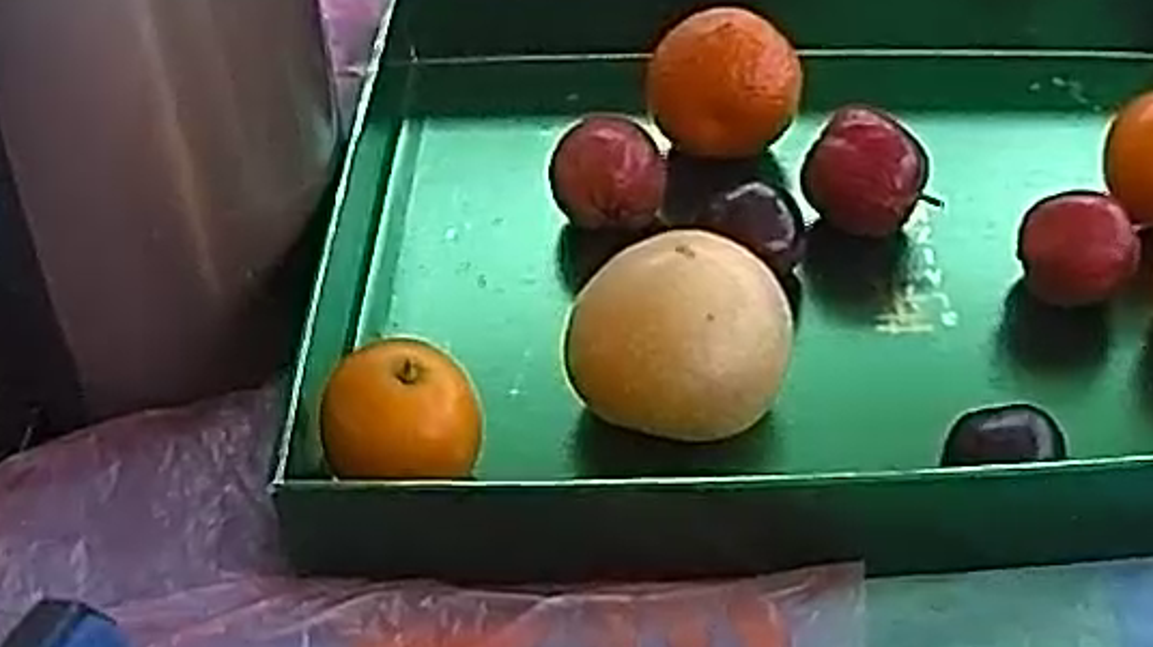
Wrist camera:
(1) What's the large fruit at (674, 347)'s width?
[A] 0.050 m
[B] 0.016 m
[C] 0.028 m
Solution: [A]
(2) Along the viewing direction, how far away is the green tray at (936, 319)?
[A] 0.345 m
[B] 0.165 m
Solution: [A]
